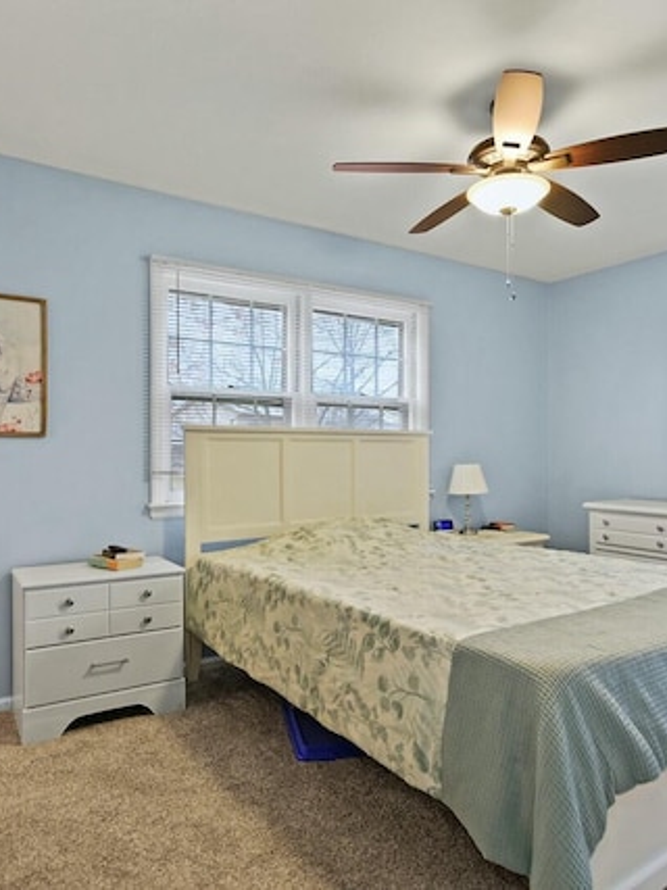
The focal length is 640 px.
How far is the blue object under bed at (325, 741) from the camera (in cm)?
257.4
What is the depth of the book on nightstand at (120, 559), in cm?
293.6
